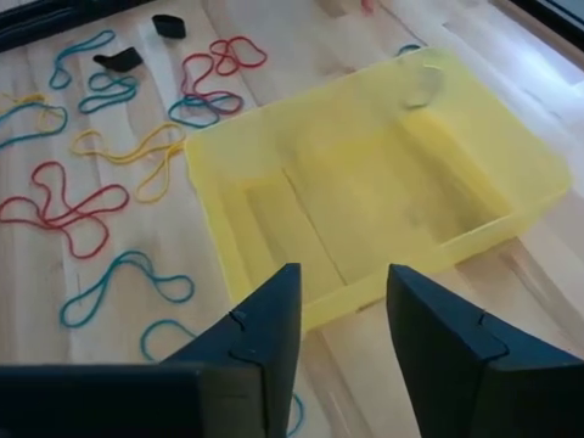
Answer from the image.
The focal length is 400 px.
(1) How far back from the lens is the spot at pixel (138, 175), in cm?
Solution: I'd say 41.8 cm.
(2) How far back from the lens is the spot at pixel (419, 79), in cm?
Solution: I'd say 38.1 cm.
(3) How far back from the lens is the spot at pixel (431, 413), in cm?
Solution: I'd say 7.7 cm.
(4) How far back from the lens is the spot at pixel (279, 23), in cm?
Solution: I'd say 52.5 cm.
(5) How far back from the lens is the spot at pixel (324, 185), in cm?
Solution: I'd say 37.2 cm.
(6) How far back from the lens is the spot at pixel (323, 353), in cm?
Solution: I'd say 29.4 cm.
